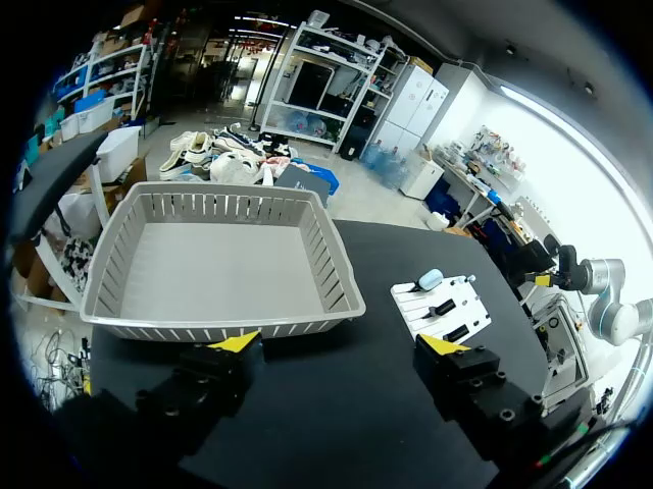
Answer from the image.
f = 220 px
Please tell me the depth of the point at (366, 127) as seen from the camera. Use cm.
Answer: 290.8 cm
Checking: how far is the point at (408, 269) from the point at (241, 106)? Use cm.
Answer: 432.2 cm
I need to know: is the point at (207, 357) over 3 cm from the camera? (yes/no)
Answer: yes
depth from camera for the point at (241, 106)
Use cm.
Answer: 299.3 cm
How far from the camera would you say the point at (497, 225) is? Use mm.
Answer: 2227 mm
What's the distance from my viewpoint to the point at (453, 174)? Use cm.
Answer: 310.9 cm
